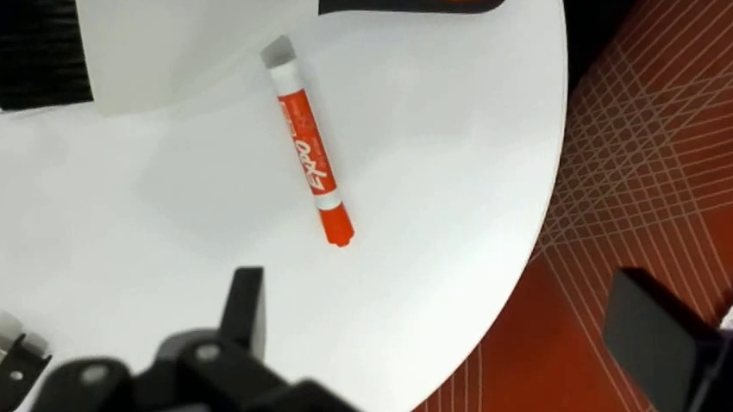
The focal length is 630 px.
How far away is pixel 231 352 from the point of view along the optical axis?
0.372 feet

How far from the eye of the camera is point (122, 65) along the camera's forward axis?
0.324m

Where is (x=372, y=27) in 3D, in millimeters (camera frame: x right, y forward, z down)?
(3, 357, -100)

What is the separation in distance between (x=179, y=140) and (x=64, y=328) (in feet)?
0.558

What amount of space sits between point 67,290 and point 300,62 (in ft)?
0.737

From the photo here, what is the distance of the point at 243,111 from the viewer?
0.373 m

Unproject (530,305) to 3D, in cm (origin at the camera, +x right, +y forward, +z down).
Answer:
(19.8, 78.5, 12.1)

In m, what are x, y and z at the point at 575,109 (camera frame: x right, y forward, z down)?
(0.232, 0.733, -0.107)

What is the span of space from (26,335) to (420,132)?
12.13 inches

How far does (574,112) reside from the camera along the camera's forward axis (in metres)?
0.732

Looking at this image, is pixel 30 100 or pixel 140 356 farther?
pixel 140 356

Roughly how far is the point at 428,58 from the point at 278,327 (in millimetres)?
210

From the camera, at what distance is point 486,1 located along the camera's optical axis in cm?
33.0

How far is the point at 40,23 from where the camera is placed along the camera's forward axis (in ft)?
1.048

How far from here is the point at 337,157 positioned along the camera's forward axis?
390 millimetres

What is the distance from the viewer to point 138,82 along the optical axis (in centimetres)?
32.9

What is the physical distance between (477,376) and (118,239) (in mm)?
553

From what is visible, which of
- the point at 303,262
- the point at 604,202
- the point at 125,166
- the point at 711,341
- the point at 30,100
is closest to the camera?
the point at 711,341

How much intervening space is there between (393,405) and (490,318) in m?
0.101

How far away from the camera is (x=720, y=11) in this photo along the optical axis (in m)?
0.674

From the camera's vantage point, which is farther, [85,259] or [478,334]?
[478,334]

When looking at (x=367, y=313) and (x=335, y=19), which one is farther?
(x=367, y=313)

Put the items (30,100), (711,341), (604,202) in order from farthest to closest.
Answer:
(604,202)
(30,100)
(711,341)
